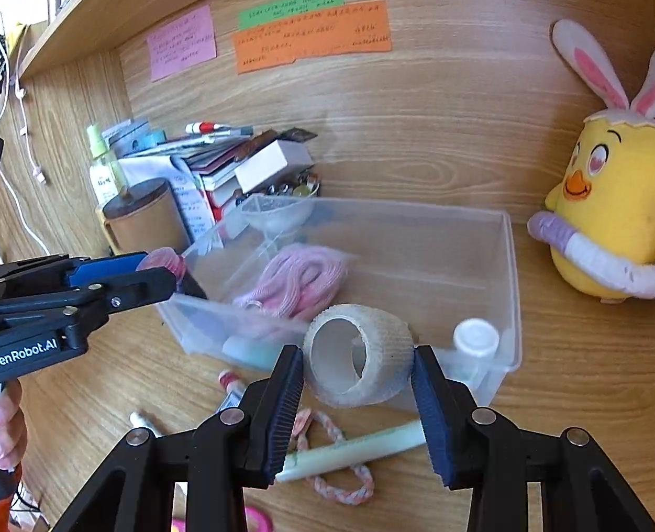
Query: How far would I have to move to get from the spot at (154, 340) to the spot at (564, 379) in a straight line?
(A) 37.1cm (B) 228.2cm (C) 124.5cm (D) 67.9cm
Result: (A) 37.1cm
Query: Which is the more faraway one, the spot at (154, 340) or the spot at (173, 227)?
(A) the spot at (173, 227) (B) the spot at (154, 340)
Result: (A) the spot at (173, 227)
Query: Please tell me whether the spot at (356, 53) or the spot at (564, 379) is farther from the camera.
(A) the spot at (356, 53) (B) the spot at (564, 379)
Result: (A) the spot at (356, 53)
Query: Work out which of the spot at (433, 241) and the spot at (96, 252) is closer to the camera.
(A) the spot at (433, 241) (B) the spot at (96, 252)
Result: (A) the spot at (433, 241)
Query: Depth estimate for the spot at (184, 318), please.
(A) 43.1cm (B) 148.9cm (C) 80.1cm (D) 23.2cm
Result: (D) 23.2cm
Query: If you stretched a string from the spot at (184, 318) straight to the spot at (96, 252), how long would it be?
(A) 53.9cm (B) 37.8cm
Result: (B) 37.8cm
